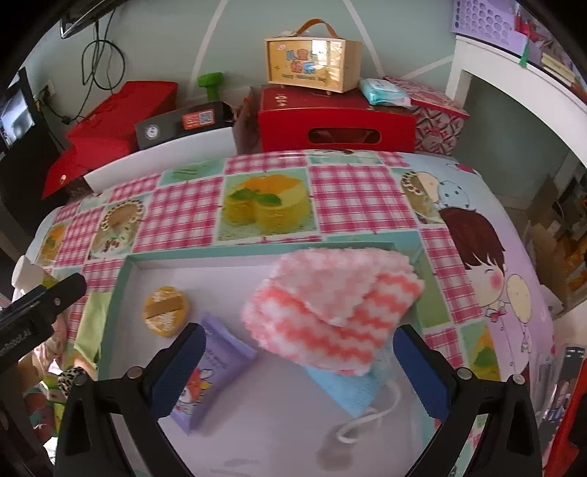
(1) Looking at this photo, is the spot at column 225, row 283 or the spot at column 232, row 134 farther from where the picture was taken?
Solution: The spot at column 232, row 134, I'd say.
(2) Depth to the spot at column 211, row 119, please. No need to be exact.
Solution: Around 33 cm.
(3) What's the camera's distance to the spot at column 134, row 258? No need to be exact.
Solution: 21 cm, roughly.
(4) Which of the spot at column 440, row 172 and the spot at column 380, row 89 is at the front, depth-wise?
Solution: the spot at column 440, row 172
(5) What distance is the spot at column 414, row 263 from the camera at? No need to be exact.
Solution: The spot at column 414, row 263 sits about 22 cm away.
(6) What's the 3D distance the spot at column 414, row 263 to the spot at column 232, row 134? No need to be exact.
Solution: roughly 35 cm
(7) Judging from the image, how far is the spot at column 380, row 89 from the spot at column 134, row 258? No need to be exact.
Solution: Just about 53 cm.
